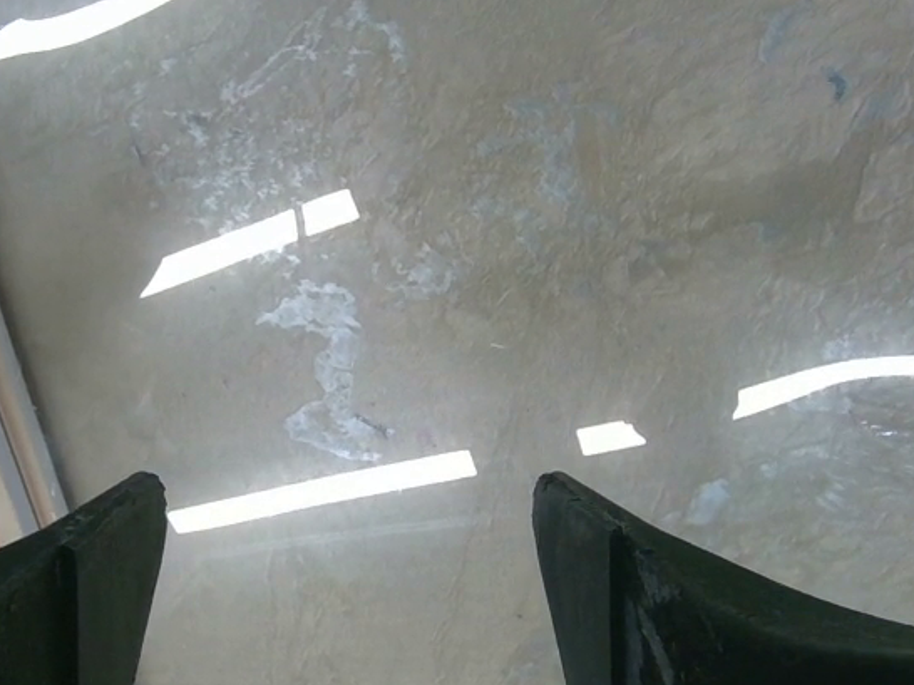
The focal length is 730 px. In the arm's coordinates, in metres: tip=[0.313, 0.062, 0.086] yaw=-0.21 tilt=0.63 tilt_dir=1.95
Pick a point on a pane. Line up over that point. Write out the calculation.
Pane: pixel (665, 275)
Going straight down, the gripper lands at: (447, 375)
Offset right in the picture ≈ 0.055 m
Offset up in the picture ≈ 0.033 m
Picture right, in the arm's axes = (cos(yaw), sin(yaw)) = (cos(-0.21), sin(-0.21)) = (0.978, -0.208)
Picture up, in the arm's axes = (-sin(yaw), cos(yaw)) = (0.208, 0.978)
Move = offset right * picture right + offset up * picture up = 0.055 * (0.978, -0.208) + 0.033 * (0.208, 0.978) = (0.061, 0.021) m
Goal = tip + move = (0.313, 0.062) + (0.061, 0.021) = (0.374, 0.083) m
Distance to move = sqrt(0.061^2 + 0.021^2) = 0.065 m
Lined up before the move (within 0.02 m)? 0.065 >= 0.02, so no
